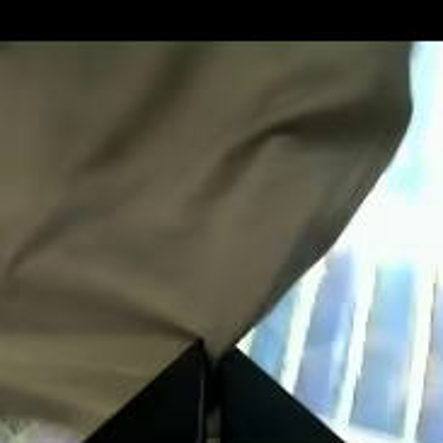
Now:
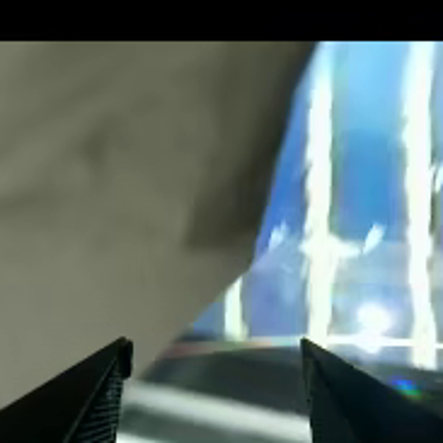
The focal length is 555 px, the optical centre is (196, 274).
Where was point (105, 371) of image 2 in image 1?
on the gripper
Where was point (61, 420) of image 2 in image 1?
on the gripper
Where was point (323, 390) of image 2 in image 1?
on the gripper
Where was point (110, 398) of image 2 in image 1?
on the gripper
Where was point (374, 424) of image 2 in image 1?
on the gripper
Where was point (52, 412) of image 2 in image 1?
on the gripper
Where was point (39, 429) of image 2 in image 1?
on the gripper
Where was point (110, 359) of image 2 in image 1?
on the gripper
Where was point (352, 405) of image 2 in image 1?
on the gripper
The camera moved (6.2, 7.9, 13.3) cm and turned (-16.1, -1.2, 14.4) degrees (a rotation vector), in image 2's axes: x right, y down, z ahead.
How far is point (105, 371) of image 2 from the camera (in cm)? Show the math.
Same point in image 1: it moves with the camera, so can't triangulate
Depth by eye ≈ 14.1 cm
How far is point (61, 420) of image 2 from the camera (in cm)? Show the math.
Same point in image 1: it moves with the camera, so can't triangulate
Depth by eye ≈ 11.4 cm
